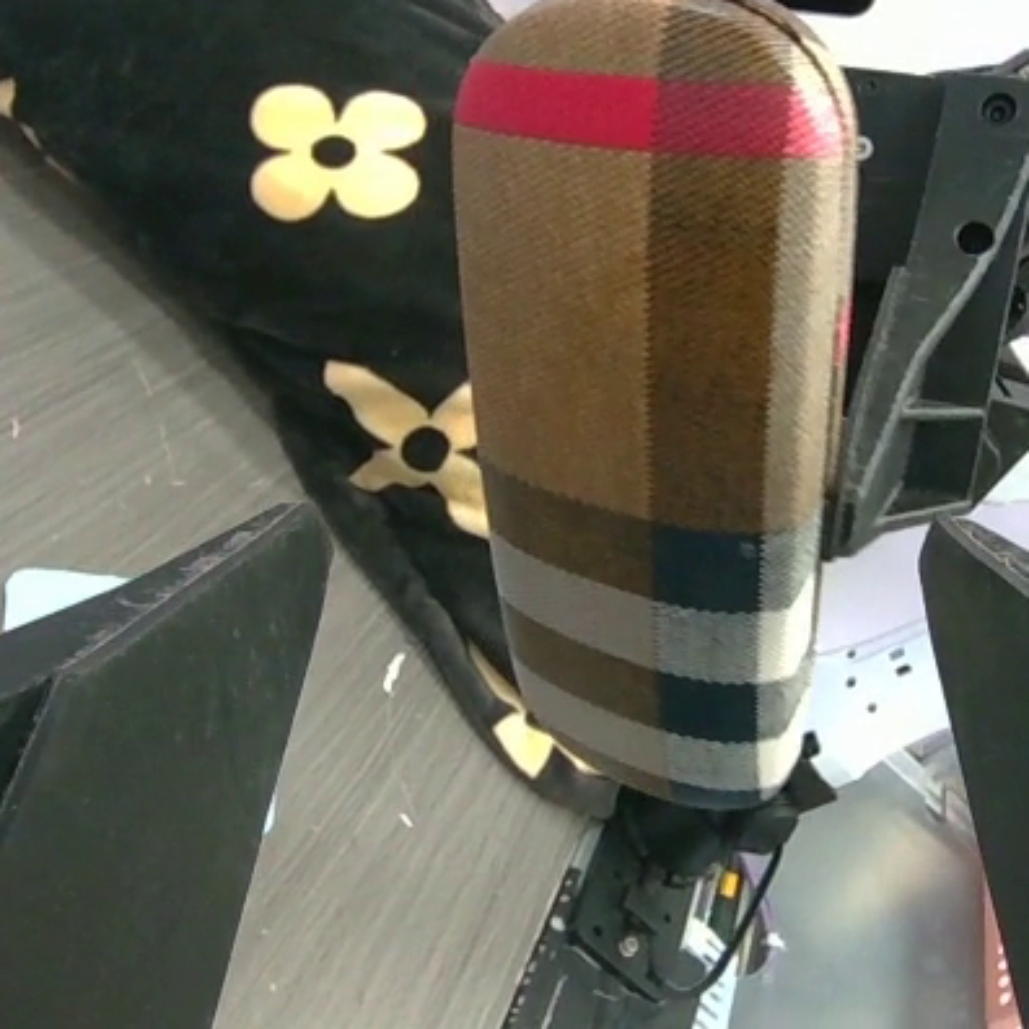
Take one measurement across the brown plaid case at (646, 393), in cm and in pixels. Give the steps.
Actual size ≈ 5.9 cm
Edges: (478, 393), (838, 393)
Apparent size = 838 - 478 = 360 px
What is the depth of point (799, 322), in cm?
14.3
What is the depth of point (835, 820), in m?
0.788
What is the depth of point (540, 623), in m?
0.188
